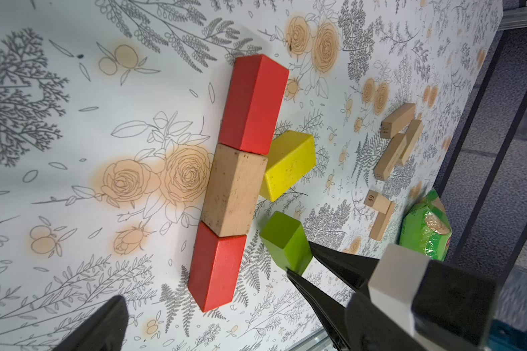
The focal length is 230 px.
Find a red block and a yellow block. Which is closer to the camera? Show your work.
Red block: at (258, 84), depth ≈ 14.5 cm
Yellow block: at (291, 155), depth ≈ 18.4 cm
Compare the depths: 14.5 < 18.4
Closer: red block
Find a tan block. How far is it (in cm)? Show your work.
Position in the image: (238, 166)
Edges: (220, 237), (242, 151)
Apparent span = √((242 − 220)² + (237 − 151)²) = 89 px
Physical span ≈ 5.9 cm
Distance from the camera = focal length × physical span / apparent span = 230 × 5.9 / 89 = 15.2 cm
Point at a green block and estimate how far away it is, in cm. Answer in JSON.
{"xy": [282, 234], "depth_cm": 20.9}
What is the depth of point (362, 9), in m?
0.231
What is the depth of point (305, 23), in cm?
19.1
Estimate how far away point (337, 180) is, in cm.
29.9
